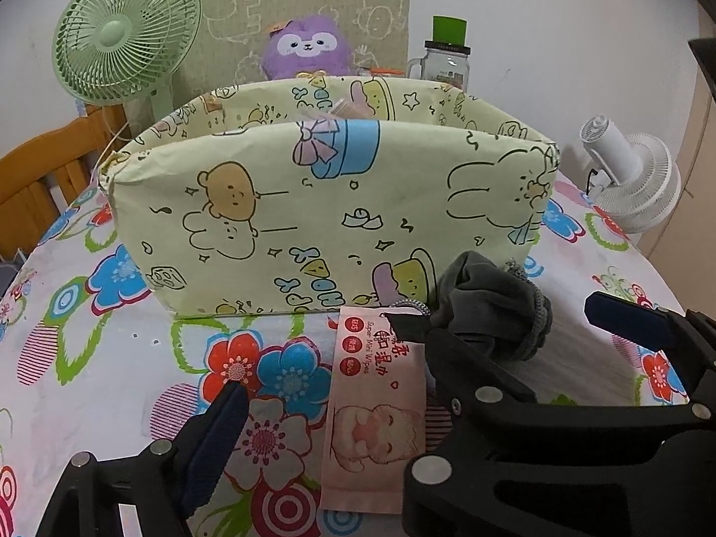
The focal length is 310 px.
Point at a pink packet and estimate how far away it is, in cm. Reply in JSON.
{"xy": [376, 401], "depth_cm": 11.8}
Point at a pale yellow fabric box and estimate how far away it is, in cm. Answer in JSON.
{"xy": [237, 215], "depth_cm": 10.6}
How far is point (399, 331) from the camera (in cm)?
13.7
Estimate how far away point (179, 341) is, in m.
0.148
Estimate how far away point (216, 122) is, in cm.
18.9
